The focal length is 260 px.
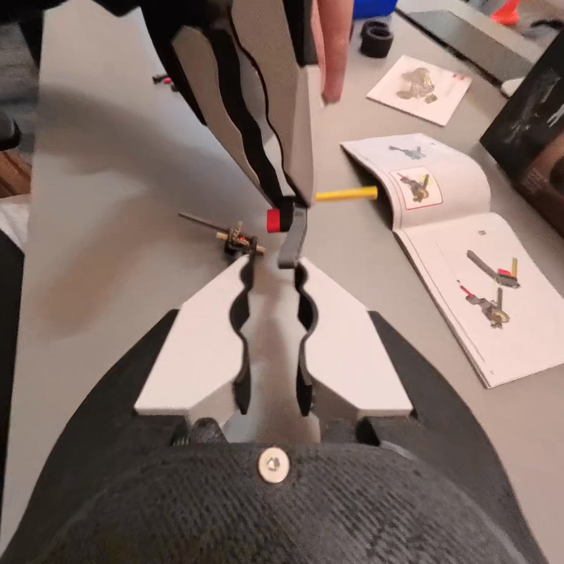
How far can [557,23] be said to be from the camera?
1.558 metres

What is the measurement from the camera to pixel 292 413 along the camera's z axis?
0.163 m

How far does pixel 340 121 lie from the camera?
316 mm

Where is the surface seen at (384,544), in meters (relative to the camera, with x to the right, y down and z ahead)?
(0.016, 0.040, 0.041)

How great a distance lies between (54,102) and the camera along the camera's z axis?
0.958 ft

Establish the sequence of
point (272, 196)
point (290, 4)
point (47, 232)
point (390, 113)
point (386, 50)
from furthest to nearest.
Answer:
point (386, 50) > point (390, 113) > point (47, 232) > point (272, 196) > point (290, 4)

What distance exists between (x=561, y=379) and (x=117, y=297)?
317 mm

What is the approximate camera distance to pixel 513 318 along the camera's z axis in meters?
0.206

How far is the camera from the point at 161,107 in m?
0.303

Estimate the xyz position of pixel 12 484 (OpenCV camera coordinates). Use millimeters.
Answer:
(-141, 106, 134)

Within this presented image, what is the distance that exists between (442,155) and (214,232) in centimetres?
23.8

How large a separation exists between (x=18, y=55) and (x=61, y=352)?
2.478 meters

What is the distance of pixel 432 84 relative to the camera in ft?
1.192

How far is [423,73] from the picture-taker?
1.228ft

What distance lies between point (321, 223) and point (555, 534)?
0.776 feet

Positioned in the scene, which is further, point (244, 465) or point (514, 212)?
point (514, 212)

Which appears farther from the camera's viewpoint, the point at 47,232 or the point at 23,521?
the point at 47,232

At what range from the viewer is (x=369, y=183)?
269mm

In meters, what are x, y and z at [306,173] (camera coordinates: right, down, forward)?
(0.013, -0.058, 0.141)

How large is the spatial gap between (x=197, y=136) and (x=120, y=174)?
0.300 feet

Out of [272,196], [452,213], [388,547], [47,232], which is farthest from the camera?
[452,213]

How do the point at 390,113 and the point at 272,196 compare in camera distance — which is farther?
the point at 390,113

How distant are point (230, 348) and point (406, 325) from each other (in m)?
0.161
